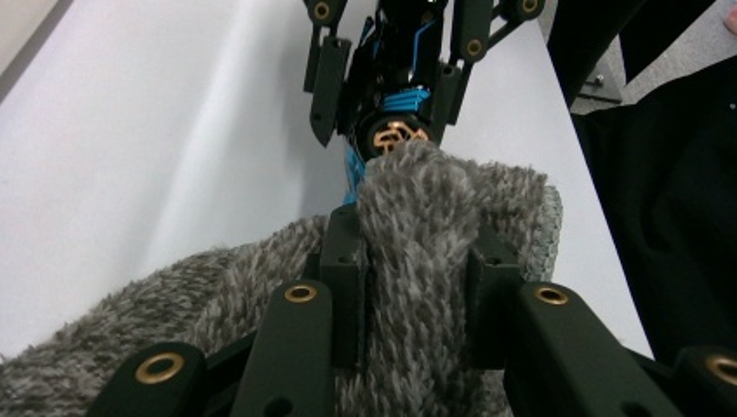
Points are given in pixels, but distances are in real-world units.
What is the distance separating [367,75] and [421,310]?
0.316 feet

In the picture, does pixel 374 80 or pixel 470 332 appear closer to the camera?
pixel 470 332

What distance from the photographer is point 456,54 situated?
0.450ft

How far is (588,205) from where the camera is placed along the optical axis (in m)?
0.197

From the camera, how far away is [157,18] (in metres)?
0.218

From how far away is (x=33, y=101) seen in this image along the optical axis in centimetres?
17.9

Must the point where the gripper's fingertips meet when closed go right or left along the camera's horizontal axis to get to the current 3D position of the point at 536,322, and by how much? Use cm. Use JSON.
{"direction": "right", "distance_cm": 1.8}

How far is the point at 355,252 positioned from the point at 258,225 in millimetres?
99

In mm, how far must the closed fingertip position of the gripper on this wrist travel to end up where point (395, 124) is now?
36

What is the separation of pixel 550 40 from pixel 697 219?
26.6 cm

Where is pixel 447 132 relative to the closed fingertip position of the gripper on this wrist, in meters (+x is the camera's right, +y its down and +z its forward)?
(0.034, -0.049, 0.095)

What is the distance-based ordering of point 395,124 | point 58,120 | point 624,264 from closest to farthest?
point 395,124 → point 58,120 → point 624,264

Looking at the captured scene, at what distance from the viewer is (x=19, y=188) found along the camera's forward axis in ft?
0.517

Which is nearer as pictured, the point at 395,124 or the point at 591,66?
the point at 395,124

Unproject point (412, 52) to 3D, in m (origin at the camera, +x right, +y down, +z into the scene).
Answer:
(0.016, -0.057, 0.137)

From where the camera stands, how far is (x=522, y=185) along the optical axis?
0.093 meters

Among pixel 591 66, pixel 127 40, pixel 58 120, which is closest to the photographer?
pixel 58 120

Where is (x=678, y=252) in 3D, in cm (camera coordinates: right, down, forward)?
(20.4, 2.9, 24.6)

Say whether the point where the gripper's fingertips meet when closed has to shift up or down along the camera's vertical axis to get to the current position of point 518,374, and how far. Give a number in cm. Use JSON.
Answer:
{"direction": "down", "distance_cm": 2.3}

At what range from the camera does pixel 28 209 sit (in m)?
0.154

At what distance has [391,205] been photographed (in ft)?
0.265

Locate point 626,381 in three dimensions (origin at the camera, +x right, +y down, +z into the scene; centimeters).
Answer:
(3.5, 2.3, 5.0)

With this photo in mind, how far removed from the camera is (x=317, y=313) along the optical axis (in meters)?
0.065

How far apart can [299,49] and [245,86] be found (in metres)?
0.043

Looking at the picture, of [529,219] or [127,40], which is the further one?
[127,40]

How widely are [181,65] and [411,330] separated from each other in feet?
0.650

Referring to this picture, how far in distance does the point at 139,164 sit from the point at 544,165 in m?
0.204
